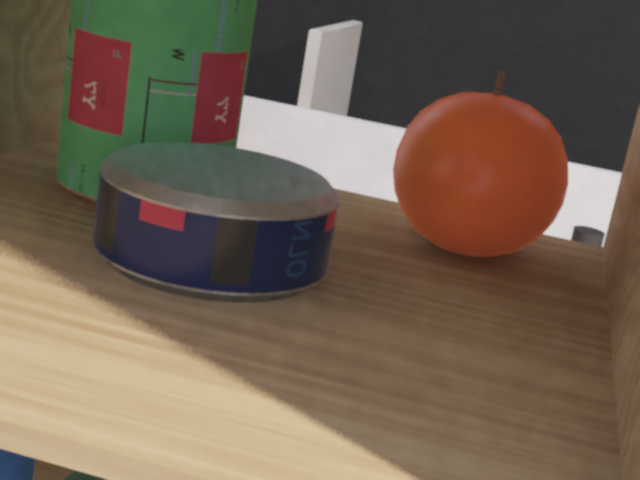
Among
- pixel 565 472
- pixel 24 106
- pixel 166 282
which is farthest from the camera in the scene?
pixel 24 106

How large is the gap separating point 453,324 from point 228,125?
0.13 metres

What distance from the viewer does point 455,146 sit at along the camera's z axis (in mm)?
398

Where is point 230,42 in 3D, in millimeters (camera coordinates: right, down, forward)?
(-35, -78, 400)

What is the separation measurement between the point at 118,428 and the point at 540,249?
26.4cm

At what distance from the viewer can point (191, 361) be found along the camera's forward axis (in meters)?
0.29

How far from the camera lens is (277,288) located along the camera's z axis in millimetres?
337

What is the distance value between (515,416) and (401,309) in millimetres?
78

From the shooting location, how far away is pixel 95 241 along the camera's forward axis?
0.35m

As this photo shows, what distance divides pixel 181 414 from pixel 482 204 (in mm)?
181

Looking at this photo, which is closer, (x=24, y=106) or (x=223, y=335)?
(x=223, y=335)

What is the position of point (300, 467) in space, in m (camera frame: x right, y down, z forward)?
(-0.005, 0.054, 0.241)

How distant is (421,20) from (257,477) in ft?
10.17

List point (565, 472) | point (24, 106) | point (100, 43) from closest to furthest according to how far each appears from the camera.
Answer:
point (565, 472) → point (100, 43) → point (24, 106)

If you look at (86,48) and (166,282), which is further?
(86,48)

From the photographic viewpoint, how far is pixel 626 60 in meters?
2.97

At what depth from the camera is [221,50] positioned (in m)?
0.40

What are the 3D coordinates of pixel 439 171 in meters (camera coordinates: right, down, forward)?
(0.047, -0.027, 0.400)

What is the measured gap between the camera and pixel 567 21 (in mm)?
3022

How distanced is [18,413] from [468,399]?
12.5 cm

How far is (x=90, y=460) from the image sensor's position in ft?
0.77

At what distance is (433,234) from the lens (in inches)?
16.38
